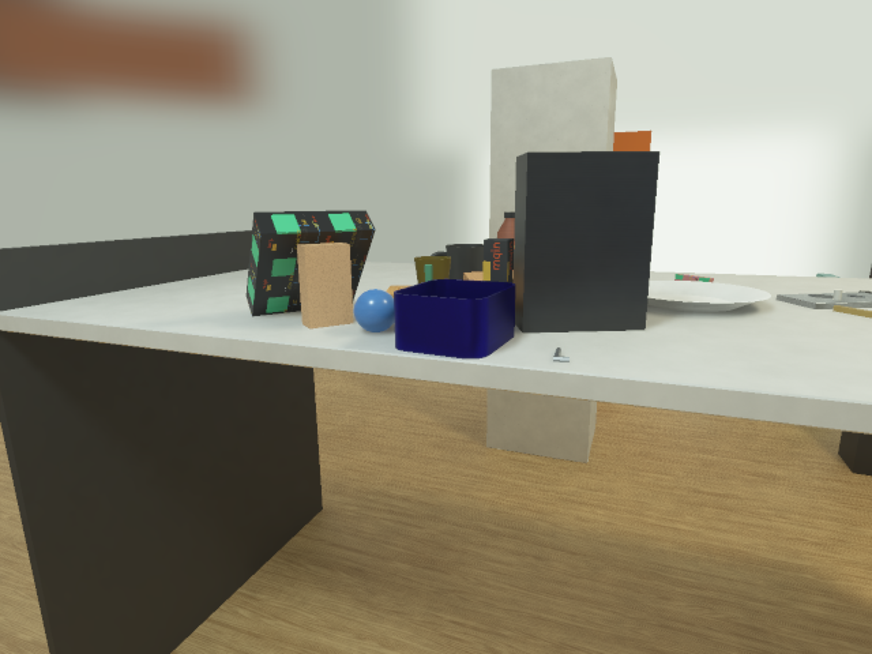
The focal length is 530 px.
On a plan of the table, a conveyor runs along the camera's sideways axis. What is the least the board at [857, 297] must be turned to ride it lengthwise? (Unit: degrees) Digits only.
6
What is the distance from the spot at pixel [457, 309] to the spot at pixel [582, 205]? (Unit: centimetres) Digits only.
23
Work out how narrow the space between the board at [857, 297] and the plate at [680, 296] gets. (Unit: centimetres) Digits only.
5
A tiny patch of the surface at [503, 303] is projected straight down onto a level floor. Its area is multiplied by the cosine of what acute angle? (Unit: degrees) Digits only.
90
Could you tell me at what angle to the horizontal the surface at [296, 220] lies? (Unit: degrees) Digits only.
40
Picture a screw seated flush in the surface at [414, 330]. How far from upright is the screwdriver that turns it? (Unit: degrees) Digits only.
90
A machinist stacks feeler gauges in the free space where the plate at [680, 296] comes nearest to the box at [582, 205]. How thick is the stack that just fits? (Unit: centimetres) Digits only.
7
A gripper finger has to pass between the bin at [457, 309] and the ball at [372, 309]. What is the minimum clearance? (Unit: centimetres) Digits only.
3
